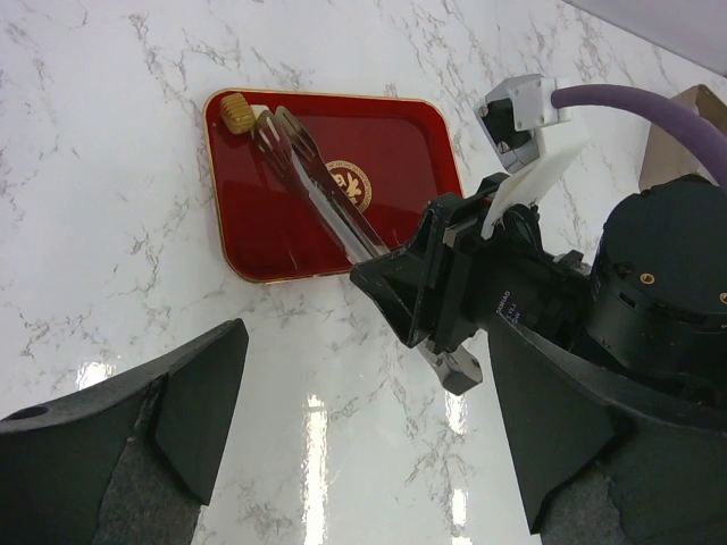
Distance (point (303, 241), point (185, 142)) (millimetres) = 126
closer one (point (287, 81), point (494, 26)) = point (287, 81)
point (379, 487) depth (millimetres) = 373
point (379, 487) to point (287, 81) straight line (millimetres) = 373
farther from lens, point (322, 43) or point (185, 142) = point (322, 43)
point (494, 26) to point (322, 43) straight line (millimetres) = 245
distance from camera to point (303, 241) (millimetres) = 387
